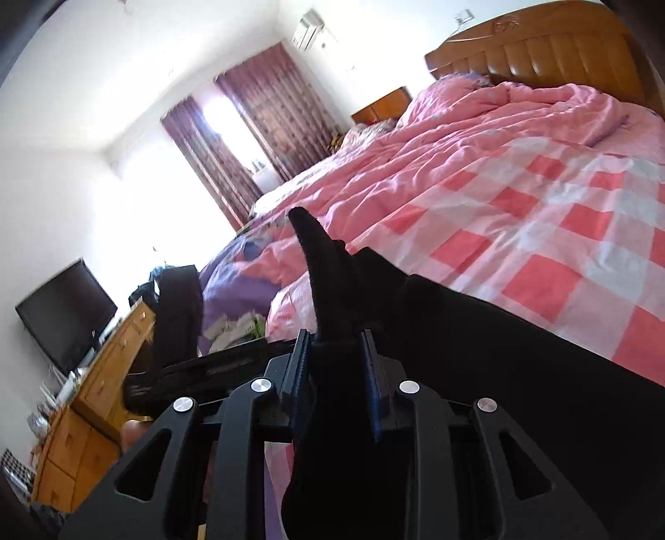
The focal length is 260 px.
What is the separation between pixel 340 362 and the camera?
118mm

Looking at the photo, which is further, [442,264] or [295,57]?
[295,57]

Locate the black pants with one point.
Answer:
(328,270)

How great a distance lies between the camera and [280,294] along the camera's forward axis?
40.0 centimetres

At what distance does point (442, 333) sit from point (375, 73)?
10.045ft

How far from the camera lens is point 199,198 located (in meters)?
3.25

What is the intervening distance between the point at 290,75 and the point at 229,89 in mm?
986

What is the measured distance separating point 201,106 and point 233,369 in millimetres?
4343

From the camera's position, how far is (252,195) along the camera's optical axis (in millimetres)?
3505

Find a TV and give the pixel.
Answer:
(67, 316)

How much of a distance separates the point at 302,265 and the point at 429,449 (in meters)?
0.50

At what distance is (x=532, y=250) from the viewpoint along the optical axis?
190 millimetres

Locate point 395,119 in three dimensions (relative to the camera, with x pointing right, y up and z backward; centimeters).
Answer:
(68.2, 175.0, -242.9)

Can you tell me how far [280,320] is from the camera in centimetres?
34.1

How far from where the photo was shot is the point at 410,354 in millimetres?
173

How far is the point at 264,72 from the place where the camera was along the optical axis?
3000mm

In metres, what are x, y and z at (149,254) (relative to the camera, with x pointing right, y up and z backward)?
(-2.772, 0.336, -3.097)

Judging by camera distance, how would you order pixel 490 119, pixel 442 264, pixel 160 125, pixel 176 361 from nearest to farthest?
1. pixel 176 361
2. pixel 442 264
3. pixel 490 119
4. pixel 160 125

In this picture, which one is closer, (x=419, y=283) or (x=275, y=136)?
(x=419, y=283)
